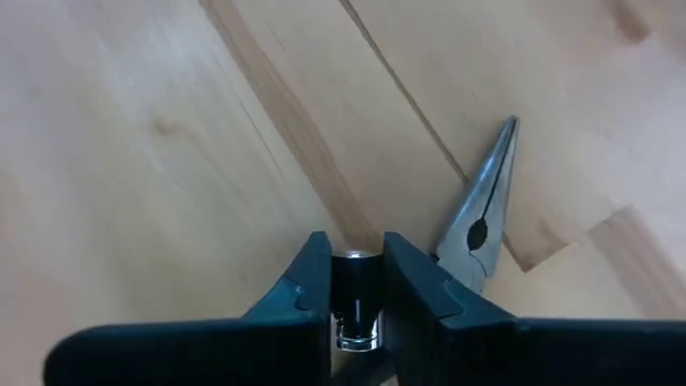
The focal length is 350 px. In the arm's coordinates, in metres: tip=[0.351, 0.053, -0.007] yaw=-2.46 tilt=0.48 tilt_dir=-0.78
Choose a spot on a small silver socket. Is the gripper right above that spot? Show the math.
Small silver socket: pixel (355, 286)
Going straight down, the gripper lands at: (375, 250)
Error right in the picture ≈ -0.006 m
Error up in the picture ≈ -0.009 m
Picture right, in the arm's axes = (cos(yaw), sin(yaw)) = (cos(-2.46), sin(-2.46)) = (-0.777, -0.630)
Picture up, in the arm's axes = (-sin(yaw), cos(yaw)) = (0.630, -0.777)
Move = error right × picture right + error up × picture up = -0.006 × (-0.777, -0.630) + (-0.009) × (0.630, -0.777) = (-0.001, 0.011) m
Goal = tip + move = (0.351, 0.053) + (-0.001, 0.011) = (0.350, 0.064) m
Length of the move = √((-0.001)² + 0.011²) = 0.011 m
Lined up (within 0.02 m)? 0.011 < 0.02, so yes
